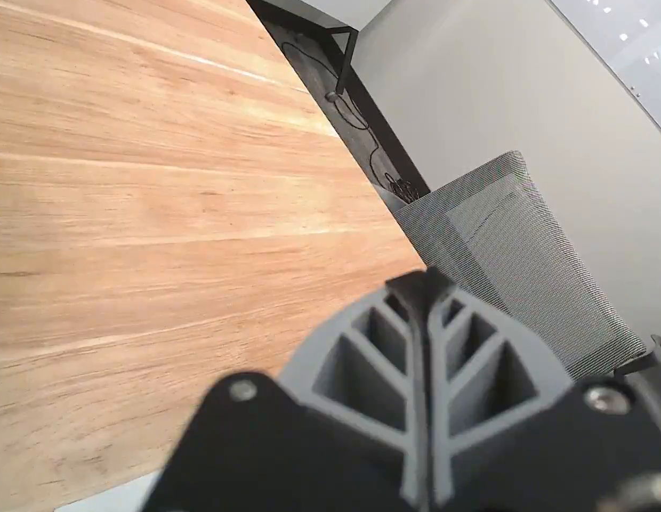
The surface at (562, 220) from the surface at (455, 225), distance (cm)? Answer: 159.8 cm
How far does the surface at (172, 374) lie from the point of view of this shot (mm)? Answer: 432 mm
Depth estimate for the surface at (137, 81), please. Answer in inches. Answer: 23.2 in
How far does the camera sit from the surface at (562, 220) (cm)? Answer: 237.1 cm
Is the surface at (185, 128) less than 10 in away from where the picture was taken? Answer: no
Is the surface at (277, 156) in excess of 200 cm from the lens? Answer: no
